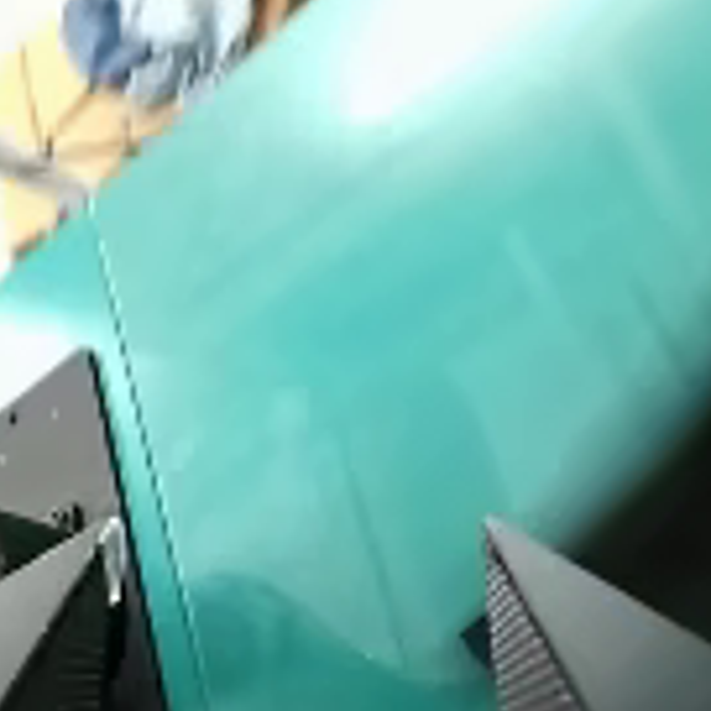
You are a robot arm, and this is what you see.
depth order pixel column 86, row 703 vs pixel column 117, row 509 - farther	Pixel column 117, row 509
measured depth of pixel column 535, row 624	138 mm
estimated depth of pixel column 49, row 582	140 mm
